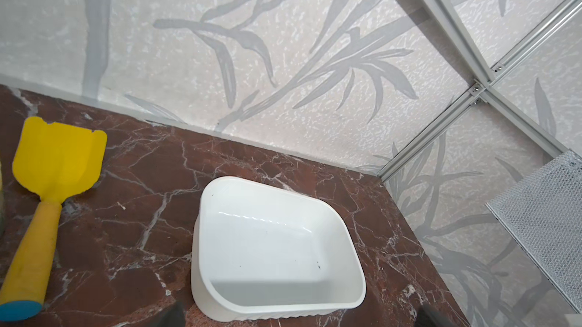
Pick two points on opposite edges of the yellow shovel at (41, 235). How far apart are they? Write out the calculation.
Real size ≈ 19.7 cm
Opposite edges: (24, 318), (65, 124)
Apparent size = √((65 − 24)² + (318 − 124)²) = 198 px
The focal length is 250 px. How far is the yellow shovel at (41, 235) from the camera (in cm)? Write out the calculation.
Distance from the camera = focal length × real size / apparent size = 250 × 19.7 / 198 = 24.9 cm
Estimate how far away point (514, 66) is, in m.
0.65
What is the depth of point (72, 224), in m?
0.25
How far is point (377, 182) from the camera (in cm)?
80.0
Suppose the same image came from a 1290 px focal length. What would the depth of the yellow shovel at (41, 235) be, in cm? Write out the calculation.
Distance from the camera = focal length × real size / apparent size = 1290 × 19.7 / 198 = 128.3 cm
